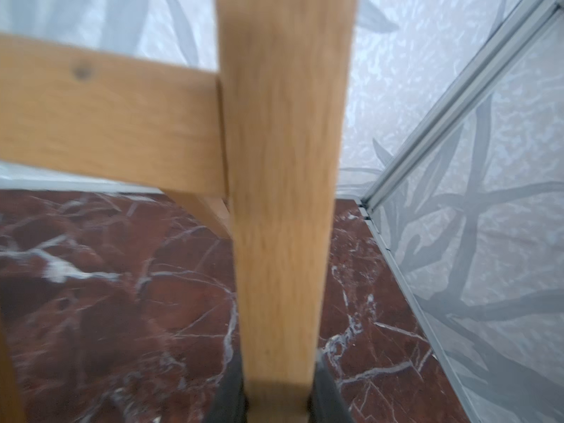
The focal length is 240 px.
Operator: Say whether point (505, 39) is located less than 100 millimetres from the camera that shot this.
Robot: Nope.
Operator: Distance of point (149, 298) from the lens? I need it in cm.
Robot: 24.9 centimetres.
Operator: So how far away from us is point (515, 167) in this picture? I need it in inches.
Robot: 12.6 inches.
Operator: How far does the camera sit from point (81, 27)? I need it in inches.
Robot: 8.3 inches.
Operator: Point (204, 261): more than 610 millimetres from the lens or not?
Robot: Nope.
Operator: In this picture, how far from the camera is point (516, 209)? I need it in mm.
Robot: 320 millimetres.
